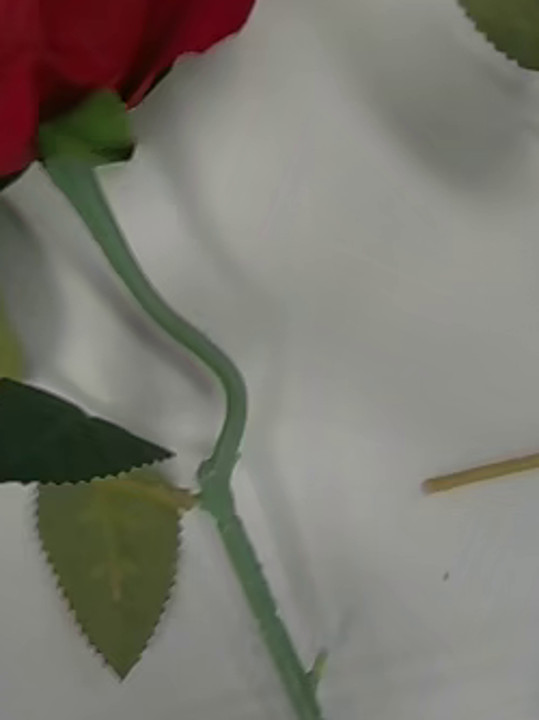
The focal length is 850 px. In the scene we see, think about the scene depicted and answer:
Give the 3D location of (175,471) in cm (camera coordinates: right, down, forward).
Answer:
(-2.2, 2.5, 20.2)

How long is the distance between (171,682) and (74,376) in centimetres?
8.5

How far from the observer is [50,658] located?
0.22 m

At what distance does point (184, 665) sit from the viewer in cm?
22.2

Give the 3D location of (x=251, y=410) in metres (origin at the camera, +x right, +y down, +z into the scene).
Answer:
(-0.004, 0.011, 0.199)

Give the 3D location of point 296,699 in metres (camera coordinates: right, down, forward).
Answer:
(0.007, 0.086, 0.228)

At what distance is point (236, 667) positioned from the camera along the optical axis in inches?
8.80

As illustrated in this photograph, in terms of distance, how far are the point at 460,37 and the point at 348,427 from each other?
9.2 cm

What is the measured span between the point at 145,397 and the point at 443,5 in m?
0.11

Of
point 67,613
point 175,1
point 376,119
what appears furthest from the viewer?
point 67,613

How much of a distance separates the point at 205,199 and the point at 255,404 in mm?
49

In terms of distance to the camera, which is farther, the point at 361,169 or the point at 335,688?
the point at 335,688

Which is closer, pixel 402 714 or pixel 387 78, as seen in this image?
pixel 387 78

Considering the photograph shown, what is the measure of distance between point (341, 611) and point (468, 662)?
38mm

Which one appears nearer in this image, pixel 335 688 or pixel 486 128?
pixel 486 128

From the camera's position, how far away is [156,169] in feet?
0.58

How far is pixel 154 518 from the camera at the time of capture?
205mm

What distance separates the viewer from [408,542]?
215 mm

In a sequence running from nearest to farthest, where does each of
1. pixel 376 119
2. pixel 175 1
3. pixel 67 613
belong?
pixel 175 1, pixel 376 119, pixel 67 613

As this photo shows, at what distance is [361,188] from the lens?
0.18 meters

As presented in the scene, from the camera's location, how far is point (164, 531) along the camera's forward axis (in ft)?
0.68

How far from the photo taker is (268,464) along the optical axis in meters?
0.20

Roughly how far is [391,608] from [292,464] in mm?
48
